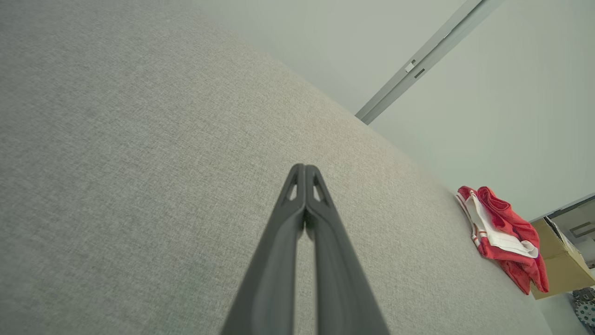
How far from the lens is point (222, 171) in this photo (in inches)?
7.28

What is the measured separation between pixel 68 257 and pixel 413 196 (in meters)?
0.384

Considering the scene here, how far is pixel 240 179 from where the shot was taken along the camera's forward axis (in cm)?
19.0

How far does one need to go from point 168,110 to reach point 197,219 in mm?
97

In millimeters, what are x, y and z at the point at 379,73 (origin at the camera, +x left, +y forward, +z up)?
(-236, 650, 249)

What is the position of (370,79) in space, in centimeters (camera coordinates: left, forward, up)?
(-21.6, 66.3, 23.6)

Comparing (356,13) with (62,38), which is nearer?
(62,38)

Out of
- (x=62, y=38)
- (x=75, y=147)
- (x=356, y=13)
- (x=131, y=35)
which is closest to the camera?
(x=75, y=147)

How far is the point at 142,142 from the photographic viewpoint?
6.39 inches

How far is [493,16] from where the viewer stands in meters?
0.529

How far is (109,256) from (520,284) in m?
0.599

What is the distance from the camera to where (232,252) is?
0.513 feet

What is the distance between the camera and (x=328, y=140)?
0.995 feet

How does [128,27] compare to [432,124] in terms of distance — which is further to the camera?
[432,124]

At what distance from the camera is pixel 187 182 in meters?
0.164

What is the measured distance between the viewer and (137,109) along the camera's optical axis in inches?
6.86

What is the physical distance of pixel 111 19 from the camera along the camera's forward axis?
21.8 cm

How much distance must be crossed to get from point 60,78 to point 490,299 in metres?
0.532

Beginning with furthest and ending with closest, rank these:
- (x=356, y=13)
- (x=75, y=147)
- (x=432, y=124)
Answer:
(x=432, y=124)
(x=356, y=13)
(x=75, y=147)

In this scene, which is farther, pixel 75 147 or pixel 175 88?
pixel 175 88

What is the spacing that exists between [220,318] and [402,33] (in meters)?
0.688

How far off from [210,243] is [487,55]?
0.782m

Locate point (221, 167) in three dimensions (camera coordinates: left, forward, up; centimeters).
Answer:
(6.1, 18.6, -0.5)
